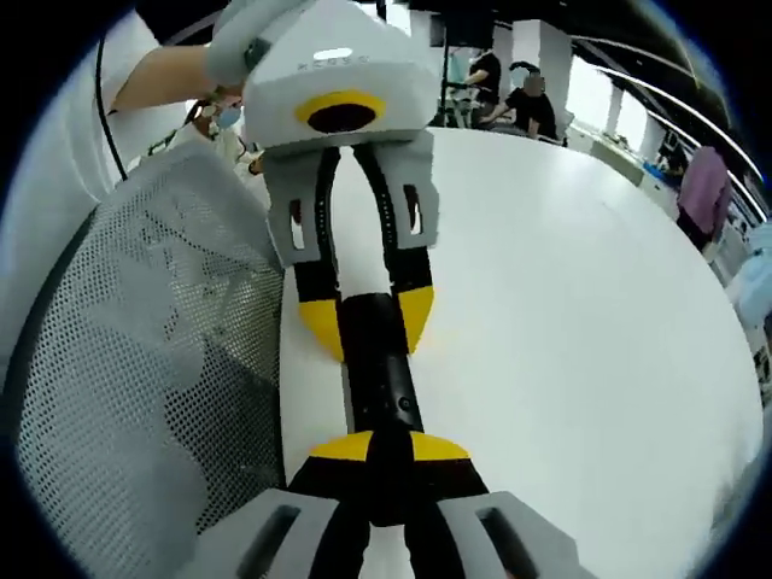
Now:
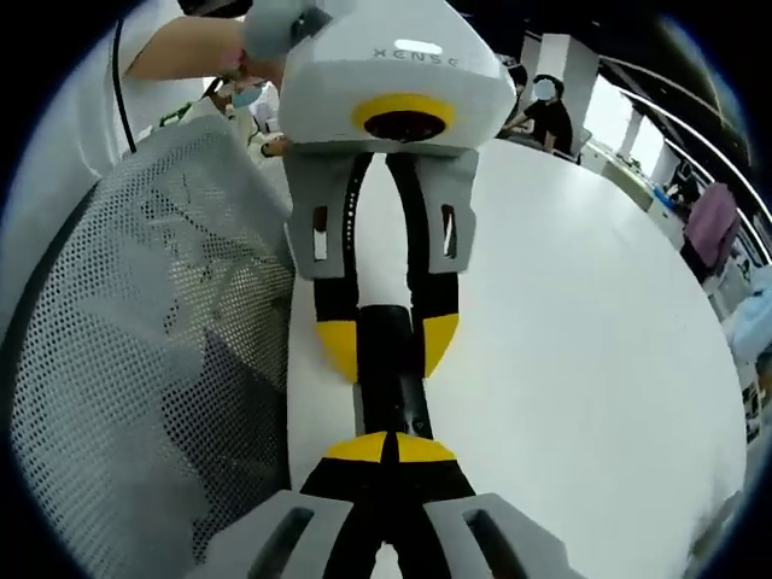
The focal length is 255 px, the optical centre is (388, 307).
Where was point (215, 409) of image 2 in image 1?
[212, 403]
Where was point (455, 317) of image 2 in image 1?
[430, 290]
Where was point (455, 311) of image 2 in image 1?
[429, 284]
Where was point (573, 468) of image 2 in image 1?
[580, 444]
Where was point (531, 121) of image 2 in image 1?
[513, 110]
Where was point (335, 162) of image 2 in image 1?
[305, 159]
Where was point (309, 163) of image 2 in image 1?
[282, 163]
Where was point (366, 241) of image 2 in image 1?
[351, 238]
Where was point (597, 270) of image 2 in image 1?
[588, 245]
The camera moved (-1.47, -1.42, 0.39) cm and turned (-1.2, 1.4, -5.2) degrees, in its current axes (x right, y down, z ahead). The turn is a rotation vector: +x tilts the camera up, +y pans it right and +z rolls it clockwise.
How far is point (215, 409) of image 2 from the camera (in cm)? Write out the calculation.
In image 1: (212, 403)
Lens distortion: too large to triangulate
Depth by eye ~ 12.0 cm
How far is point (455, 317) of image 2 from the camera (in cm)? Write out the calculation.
In image 1: (430, 290)
Lens distortion: small
Without the rotation = (430, 290) rotated by (1.2, -1.4, 5.2) degrees = (425, 288)
Parallax in x = 425 - 455 = -30 px
Pixels from centre = 425 - 388 = 37 px
Depth = (focal length * move right - pixels from centre * move ahead) / parallax = (255 * (-1.47) - 37 * 0.39) / (-30) = (-374.85 - 14.43) / (-30) = -389.28 / (-30) = 13.0 cm
